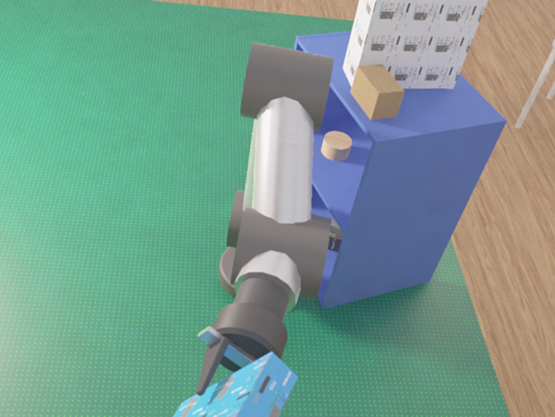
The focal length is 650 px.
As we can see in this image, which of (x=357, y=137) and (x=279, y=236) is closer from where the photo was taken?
(x=279, y=236)

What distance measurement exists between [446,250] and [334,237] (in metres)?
0.26

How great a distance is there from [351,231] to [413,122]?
8.05 inches

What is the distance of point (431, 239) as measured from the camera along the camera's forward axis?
3.890ft

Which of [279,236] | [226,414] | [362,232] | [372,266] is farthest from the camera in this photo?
[372,266]

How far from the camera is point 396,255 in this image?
117.7 centimetres

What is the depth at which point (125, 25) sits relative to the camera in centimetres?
181.2

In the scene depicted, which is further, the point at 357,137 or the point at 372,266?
the point at 357,137

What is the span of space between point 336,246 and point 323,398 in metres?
0.32

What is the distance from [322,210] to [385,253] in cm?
26.0

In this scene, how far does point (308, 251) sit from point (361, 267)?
0.39 metres

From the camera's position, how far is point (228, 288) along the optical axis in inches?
46.90

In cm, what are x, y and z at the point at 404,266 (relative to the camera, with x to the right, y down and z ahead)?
(23.6, 10.9, 121.7)

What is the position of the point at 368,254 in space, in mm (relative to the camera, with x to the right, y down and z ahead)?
(159, 80, 1138)

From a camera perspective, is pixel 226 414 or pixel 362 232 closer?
pixel 226 414

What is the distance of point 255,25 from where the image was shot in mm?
1912

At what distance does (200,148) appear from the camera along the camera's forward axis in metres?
1.49

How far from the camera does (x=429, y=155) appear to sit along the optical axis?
100.6 cm

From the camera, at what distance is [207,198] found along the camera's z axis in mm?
1375

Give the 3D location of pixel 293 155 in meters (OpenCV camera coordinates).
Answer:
(0.020, -0.066, 0.827)

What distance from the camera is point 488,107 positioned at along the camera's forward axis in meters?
1.04

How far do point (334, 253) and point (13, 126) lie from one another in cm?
76.5

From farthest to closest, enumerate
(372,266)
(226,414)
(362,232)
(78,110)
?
(78,110), (372,266), (362,232), (226,414)
